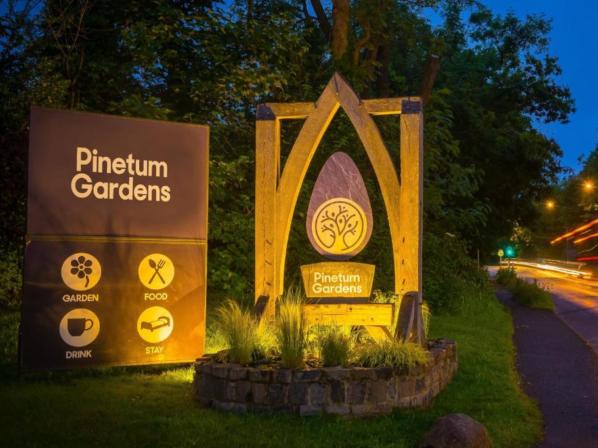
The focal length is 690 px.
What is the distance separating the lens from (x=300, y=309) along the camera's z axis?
8.73 m

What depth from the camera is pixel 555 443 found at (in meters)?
6.91

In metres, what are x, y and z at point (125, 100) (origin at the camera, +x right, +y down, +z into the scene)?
(-3.20, -2.29, 12.74)

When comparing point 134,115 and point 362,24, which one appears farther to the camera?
point 362,24

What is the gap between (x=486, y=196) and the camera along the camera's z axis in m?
33.4

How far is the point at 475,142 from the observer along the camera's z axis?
29330mm

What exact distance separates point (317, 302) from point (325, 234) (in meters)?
1.00

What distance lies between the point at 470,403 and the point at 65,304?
16.8 feet

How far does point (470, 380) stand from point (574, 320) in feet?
40.8

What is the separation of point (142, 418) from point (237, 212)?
7.24 metres

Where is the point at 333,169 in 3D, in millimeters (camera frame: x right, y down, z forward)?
(498, -780, 9813)

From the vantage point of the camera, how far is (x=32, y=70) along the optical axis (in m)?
15.6

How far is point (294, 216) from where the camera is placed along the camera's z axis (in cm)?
1562

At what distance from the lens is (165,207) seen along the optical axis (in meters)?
9.37

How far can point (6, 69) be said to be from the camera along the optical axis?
17.3 metres

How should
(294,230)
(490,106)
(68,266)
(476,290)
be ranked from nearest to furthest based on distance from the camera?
(68,266) < (294,230) < (476,290) < (490,106)

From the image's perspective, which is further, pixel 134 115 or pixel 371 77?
pixel 371 77

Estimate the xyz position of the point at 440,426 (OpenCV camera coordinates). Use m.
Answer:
(1.26, 1.80, 6.09)

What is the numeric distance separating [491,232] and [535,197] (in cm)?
361

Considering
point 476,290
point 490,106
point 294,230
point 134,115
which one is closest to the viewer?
point 134,115

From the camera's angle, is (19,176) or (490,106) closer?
(19,176)

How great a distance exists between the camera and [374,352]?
25.5 feet

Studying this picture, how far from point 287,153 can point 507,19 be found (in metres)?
22.2
